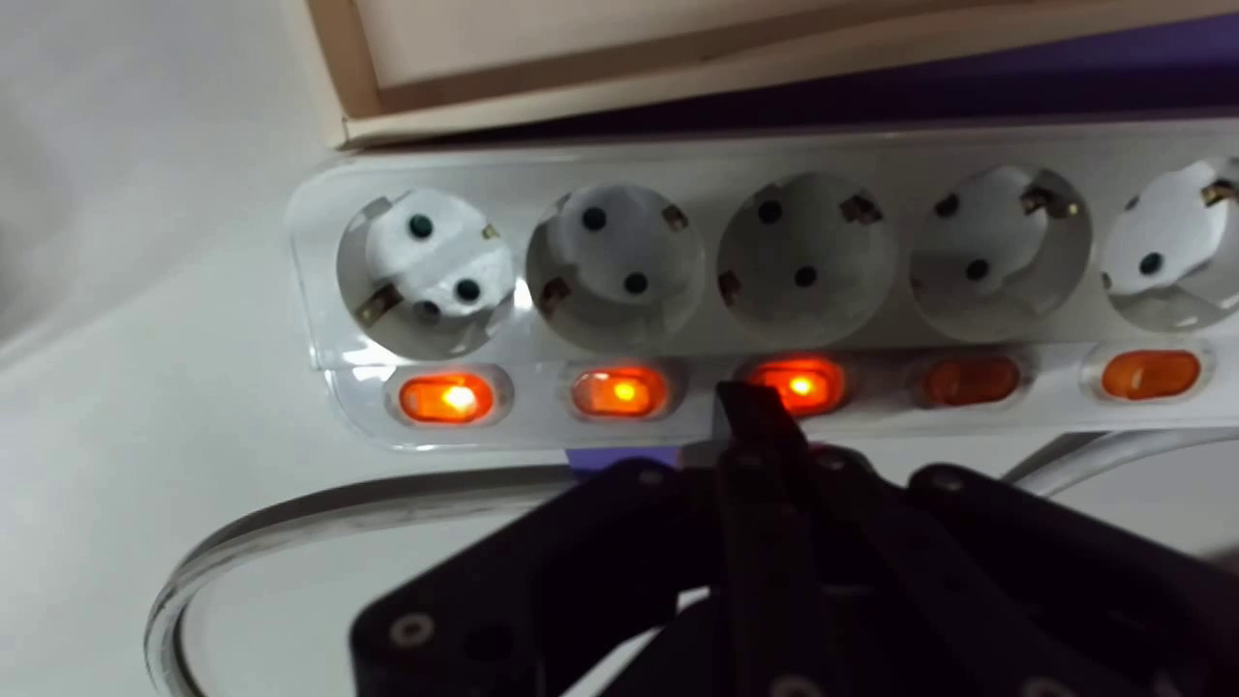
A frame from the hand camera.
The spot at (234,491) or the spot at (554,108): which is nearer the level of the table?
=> spot at (234,491)
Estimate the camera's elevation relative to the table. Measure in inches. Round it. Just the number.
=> 8
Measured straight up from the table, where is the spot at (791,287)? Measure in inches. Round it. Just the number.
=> 1
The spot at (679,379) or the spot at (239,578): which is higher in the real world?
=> spot at (679,379)
